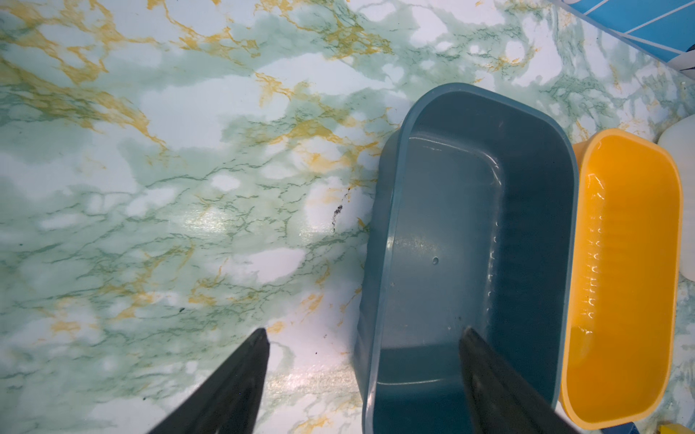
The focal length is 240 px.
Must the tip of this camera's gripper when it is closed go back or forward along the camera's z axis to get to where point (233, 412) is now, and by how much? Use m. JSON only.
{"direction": "back", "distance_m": 0.019}

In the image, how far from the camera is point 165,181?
0.163 m

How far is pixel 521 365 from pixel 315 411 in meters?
0.179

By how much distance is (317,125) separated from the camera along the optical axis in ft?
0.642

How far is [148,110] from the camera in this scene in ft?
0.524

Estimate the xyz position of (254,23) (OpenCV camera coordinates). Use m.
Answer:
(-0.080, -0.124, 0.180)

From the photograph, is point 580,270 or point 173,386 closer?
point 173,386

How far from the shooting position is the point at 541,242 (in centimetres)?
21.2

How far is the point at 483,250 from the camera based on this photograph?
24.4 centimetres

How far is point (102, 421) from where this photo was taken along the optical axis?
15.3 cm

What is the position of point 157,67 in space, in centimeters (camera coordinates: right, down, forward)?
(-13.7, -8.4, 16.1)

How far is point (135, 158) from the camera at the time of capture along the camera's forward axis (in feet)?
0.517

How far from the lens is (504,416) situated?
0.218 feet

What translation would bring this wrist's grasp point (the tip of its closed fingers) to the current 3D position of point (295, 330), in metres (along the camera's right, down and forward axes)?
(-0.051, 0.044, 0.097)

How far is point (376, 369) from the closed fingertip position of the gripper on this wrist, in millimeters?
63

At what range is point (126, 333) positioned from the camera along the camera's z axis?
0.157 meters

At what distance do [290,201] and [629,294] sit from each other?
1.240 feet

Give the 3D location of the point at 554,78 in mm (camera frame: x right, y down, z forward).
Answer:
(225, -135, 284)

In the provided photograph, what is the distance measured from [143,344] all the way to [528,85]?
404mm

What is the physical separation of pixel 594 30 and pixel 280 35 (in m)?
0.390

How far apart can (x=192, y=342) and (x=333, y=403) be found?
118 mm

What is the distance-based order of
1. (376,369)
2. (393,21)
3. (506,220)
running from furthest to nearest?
(506,220)
(393,21)
(376,369)

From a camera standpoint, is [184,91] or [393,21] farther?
[393,21]

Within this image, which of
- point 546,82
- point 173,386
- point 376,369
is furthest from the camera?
point 546,82

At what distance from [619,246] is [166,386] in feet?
1.495

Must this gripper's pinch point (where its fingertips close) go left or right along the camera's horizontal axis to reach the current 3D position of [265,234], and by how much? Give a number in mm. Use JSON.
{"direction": "left", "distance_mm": 72}
